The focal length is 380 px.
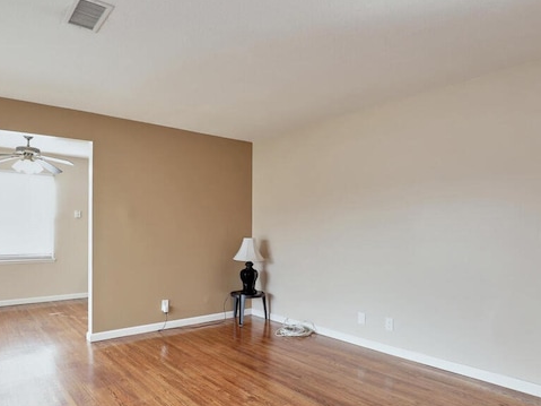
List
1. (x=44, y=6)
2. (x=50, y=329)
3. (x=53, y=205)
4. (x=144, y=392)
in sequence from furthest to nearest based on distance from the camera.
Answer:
(x=53, y=205)
(x=50, y=329)
(x=144, y=392)
(x=44, y=6)

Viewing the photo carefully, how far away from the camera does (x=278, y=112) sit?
13.9 ft

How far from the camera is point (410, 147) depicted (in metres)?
3.77

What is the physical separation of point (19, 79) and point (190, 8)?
1.93m

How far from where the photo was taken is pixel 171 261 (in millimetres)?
4688

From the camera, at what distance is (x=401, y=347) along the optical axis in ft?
12.1

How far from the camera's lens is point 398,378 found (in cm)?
315

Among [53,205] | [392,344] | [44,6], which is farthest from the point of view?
[53,205]

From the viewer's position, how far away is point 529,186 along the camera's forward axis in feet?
9.88

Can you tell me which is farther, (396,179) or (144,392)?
(396,179)

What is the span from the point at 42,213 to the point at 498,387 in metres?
6.58

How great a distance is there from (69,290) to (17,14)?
17.2 feet

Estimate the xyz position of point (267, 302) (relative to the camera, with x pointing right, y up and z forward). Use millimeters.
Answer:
(-52, -1416, 5238)

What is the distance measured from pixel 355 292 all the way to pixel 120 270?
2.70 meters

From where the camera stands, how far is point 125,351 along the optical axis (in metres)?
3.71

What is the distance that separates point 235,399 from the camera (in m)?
2.67

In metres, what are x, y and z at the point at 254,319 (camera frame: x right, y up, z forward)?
(-0.23, -1.65, 5.19)

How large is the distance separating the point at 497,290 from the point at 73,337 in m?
4.34

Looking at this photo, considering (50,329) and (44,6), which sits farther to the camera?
(50,329)

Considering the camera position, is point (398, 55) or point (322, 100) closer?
point (398, 55)

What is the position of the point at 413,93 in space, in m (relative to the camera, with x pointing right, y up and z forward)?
(1.35, 1.03, 3.70)

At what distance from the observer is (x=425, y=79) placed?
3368mm

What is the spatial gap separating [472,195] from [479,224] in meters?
0.26
